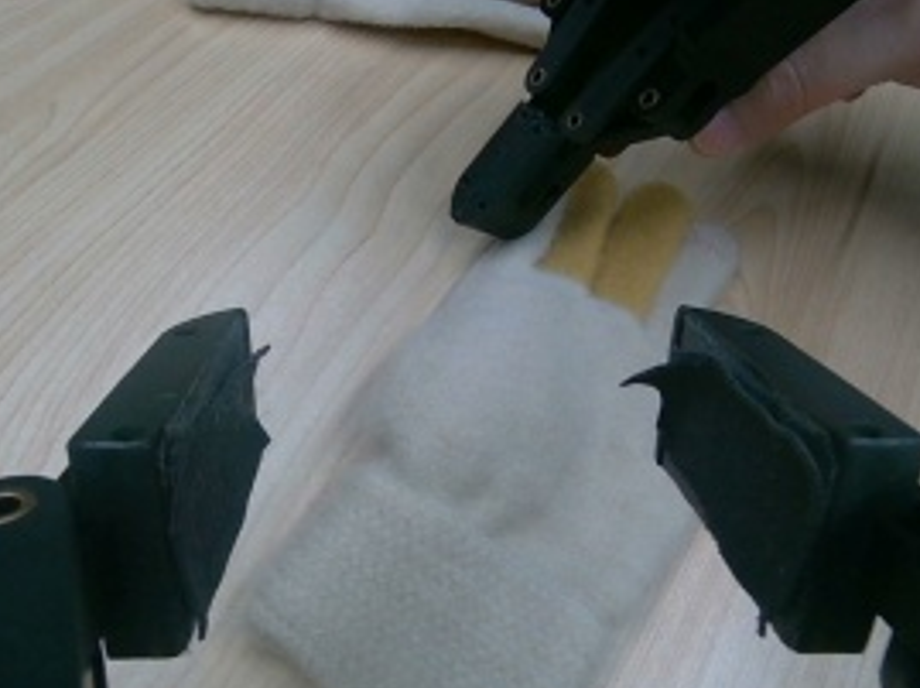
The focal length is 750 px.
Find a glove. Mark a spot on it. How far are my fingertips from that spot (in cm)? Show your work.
Where the fingertips would meet: at (477, 390), depth ≈ 11.2 cm
Glove: at (456, 583), depth ≈ 17.2 cm
Ahead = object depth - fingertip depth = 17.2 - 11.2 = 6.0 cm
Right of the fingertips ≈ 0.1 cm
Down from the fingertips ≈ 4.6 cm
Distance = sqrt(ahead^2 + right^2 + down^2) = sqrt(6.0^2 + 0.1^2 + 4.6^2) = 7.6 cm
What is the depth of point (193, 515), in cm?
8.1
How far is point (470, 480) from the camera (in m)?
0.179
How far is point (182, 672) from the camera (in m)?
0.174
